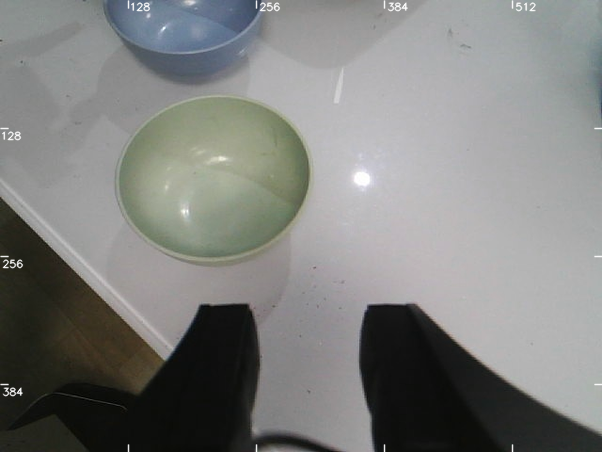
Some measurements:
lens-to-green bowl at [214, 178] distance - 0.371 metres
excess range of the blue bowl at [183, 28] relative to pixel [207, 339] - 0.373 metres
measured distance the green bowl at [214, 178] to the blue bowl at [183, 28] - 0.191 metres
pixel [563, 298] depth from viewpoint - 0.355 metres
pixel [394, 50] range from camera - 0.467 metres
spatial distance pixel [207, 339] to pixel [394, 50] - 0.435 metres
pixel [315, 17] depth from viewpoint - 0.484 metres
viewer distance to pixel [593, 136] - 0.428 metres
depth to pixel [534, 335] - 0.341 metres
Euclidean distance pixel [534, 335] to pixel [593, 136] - 0.207 metres
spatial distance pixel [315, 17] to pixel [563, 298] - 0.350 metres
